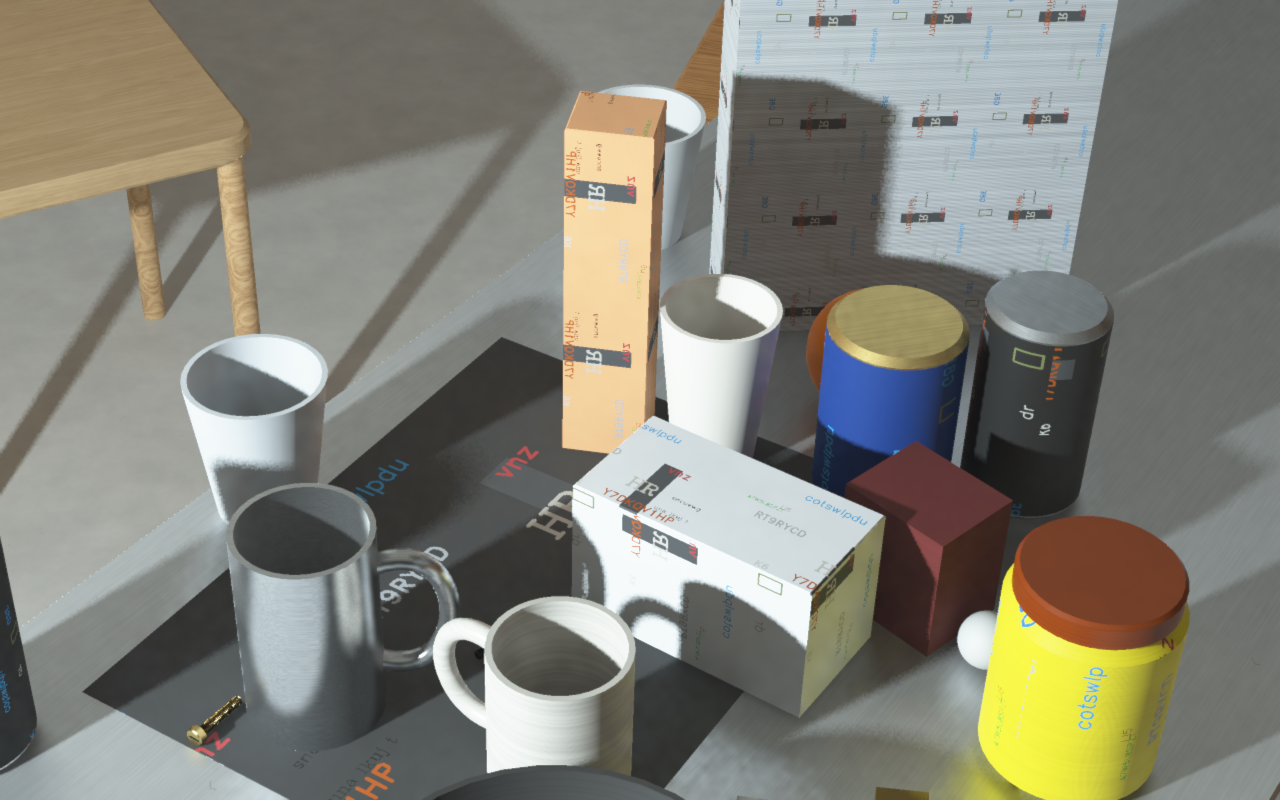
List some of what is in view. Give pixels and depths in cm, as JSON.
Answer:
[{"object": "bolt", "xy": [213, 721], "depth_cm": 99.3}, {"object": "cup", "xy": [256, 390], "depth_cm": 112.3}]

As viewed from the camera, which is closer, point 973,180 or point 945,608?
point 945,608

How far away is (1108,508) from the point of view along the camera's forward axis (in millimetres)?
1148

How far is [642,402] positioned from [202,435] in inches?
9.30

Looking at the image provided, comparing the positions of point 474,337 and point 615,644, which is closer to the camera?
point 615,644

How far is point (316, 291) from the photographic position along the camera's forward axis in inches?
107.88

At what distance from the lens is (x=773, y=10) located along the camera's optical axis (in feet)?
3.748

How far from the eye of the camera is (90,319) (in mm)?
2676

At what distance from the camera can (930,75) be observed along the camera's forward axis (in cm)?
117.6

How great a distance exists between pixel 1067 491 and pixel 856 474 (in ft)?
0.384

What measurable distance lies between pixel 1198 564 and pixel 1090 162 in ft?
1.364

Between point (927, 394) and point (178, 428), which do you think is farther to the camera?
point (178, 428)

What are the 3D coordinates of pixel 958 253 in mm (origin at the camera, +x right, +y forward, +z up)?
(189, 1250, 87)

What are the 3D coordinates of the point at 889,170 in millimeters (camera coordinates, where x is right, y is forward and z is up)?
(143, 1211, 132)

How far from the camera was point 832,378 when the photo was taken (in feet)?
3.590

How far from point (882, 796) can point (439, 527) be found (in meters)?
0.298

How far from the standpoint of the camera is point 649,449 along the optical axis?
104.8 cm

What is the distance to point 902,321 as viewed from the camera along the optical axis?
109.1 cm
